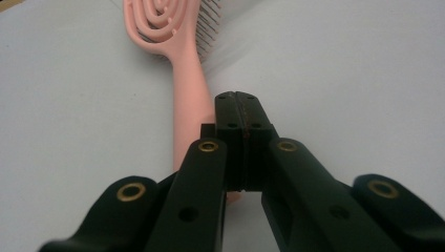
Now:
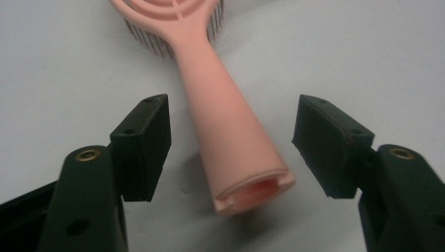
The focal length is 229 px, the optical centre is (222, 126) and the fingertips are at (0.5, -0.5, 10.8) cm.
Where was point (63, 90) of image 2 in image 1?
[98, 111]
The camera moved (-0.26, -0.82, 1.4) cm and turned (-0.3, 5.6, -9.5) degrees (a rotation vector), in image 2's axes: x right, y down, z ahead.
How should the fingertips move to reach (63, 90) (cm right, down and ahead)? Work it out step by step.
Same point in image 1: (98, 111)
Lens distortion: small
With the camera's turn undone = (98, 111) rotated by (0.3, -5.6, 9.5) degrees = (72, 85)
Parallax in x = 72 - 63 = 9 px, too small to triangulate
Depth ~ 14.0 cm
Right of the camera ~ -9.9 cm
Down from the camera ~ -2.2 cm
Offset = (right, down, depth) - fingertips = (-9.9, -2.2, 14.0) - (0.5, -0.5, 10.8) = (-10.4, -1.7, 3.2) cm
Would closing now pinch that exact spot? no
